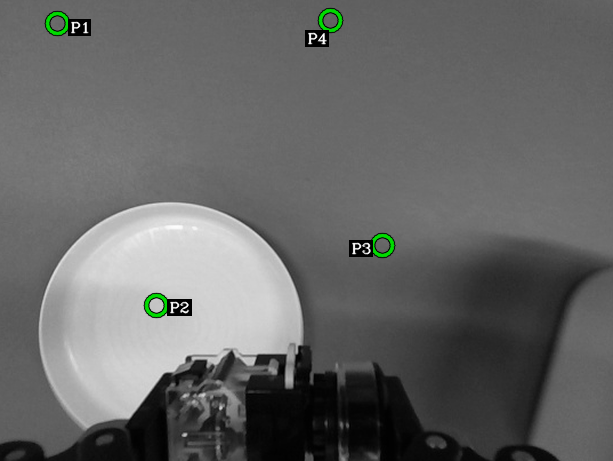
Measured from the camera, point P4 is 33.7 cm away.
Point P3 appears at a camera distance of 34.7 cm.
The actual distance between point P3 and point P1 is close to 28.9 cm.
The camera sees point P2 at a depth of 32.8 cm.
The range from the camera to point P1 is 32.0 cm.
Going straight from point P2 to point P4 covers 25.0 cm.
